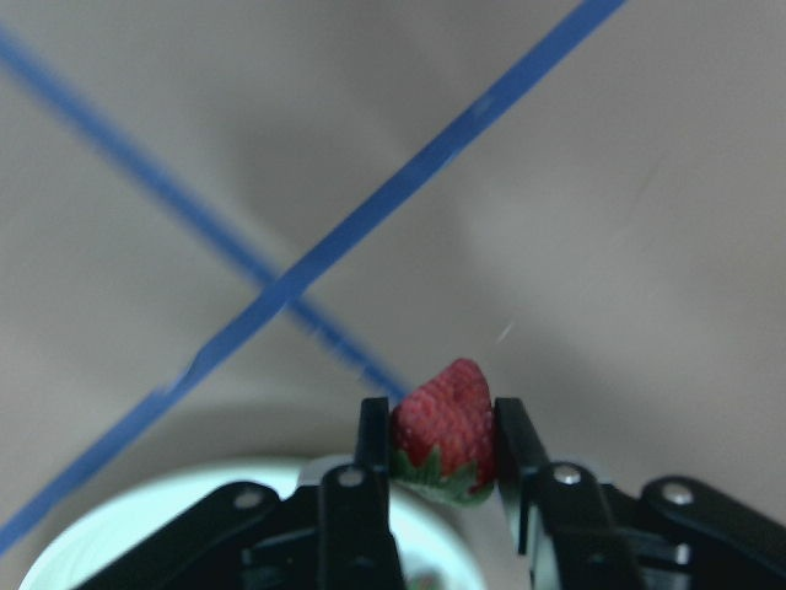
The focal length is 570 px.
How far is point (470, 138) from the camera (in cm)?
20.0
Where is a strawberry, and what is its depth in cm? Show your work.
Location: (443, 423)
Endpoints: (443, 371), (443, 502)
Size in pixels = 502 - 371 = 131 px
True size ≈ 3.4 cm
Depth = focal length × true size / size in pixels = 570 × 3.4 / 131 = 14.8 cm
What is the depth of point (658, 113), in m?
0.205
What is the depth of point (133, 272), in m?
0.202
